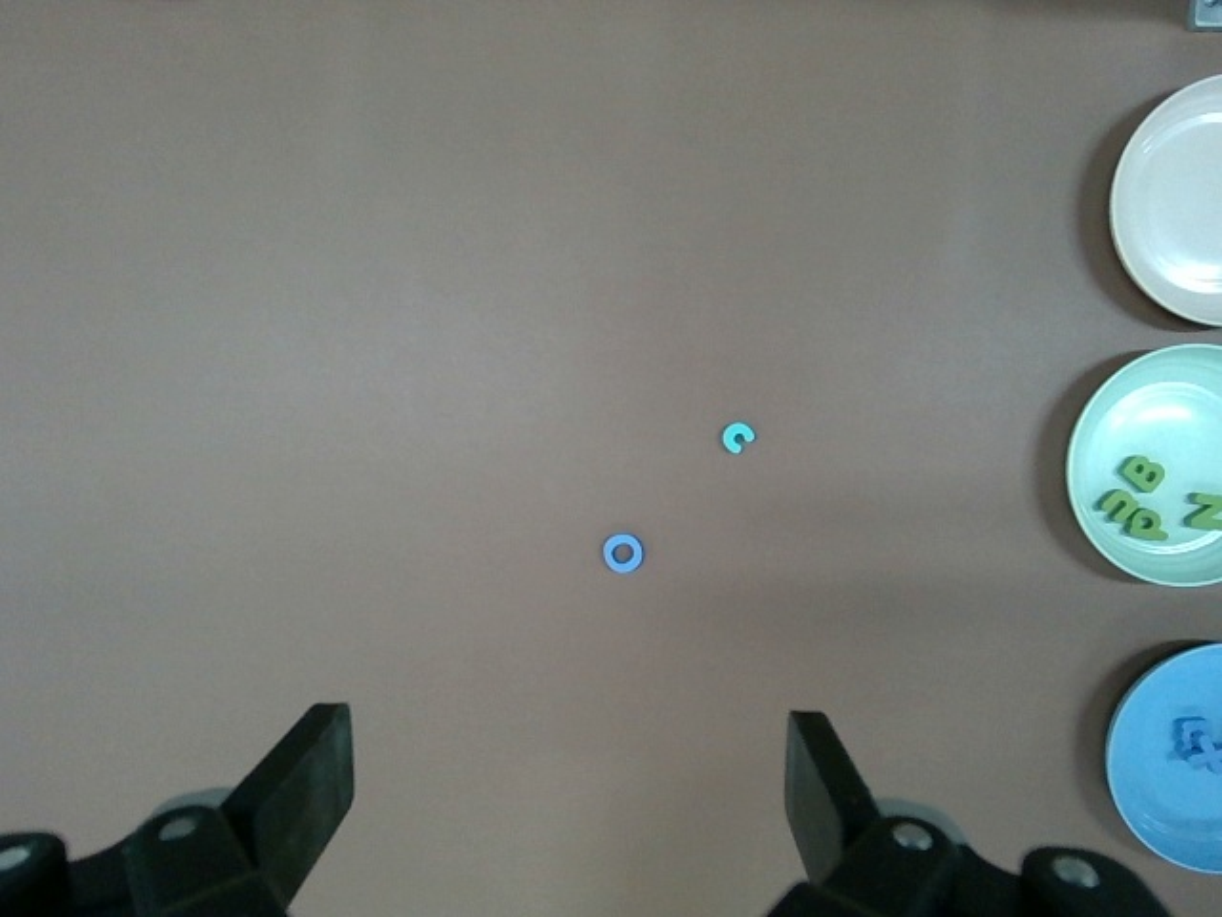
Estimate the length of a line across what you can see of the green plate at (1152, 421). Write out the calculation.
True span ≈ 18.2 cm
Opposite edges: (1143, 356), (1143, 577)
Span in the image = 577 − 356 = 221 px
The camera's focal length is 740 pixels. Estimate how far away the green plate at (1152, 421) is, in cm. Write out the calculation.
Depth = focal length × true span / span in the image = 740 × 18.2 / 221 = 60.9 cm
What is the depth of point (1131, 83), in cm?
60.1
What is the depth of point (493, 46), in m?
0.607
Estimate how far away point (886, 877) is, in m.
0.096
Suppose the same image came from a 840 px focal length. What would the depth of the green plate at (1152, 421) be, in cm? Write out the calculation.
Depth = focal length × true span / span in the image = 840 × 18.2 / 221 = 69.2 cm
